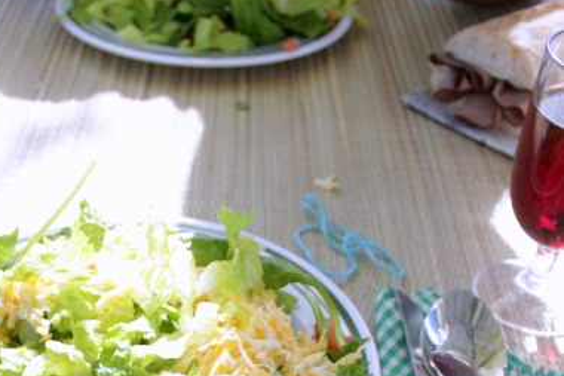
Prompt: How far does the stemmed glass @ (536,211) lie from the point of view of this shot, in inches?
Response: 28.4 inches

